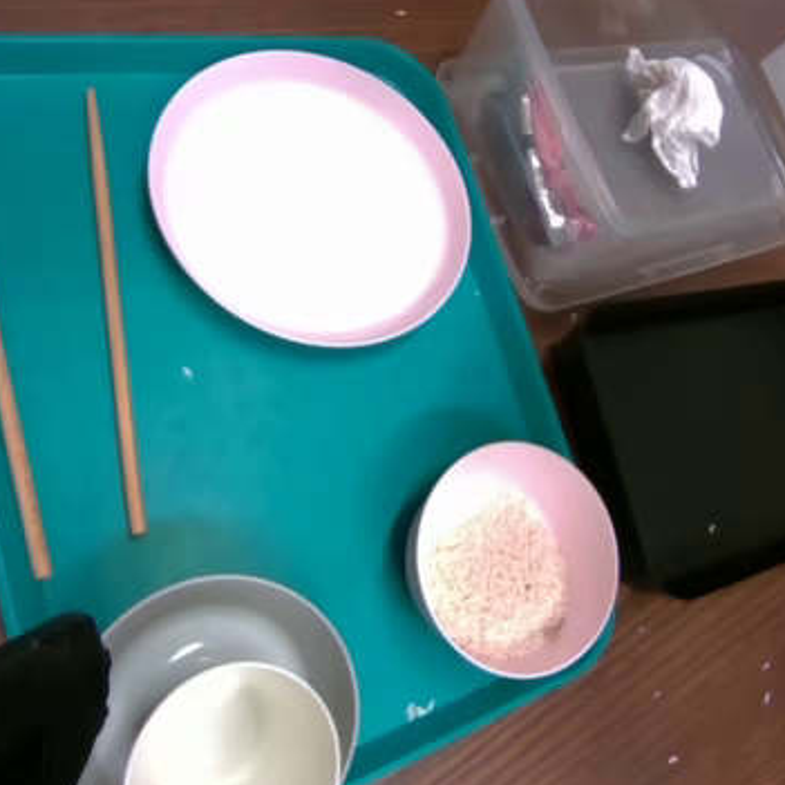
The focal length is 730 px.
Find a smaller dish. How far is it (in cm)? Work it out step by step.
Pixel: (511, 475)
Edge pixels: (438, 480), (596, 638)
Span in the image = sqrt((596 - 438)**2 + (638 - 480)**2) = 223 px
Actual span ~ 12.1 cm
Depth = focal length * actual span / span in the image = 730 * 12.1 / 223 = 39.6 cm
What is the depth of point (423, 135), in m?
0.458
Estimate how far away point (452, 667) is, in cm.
39.4
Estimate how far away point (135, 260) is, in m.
0.380
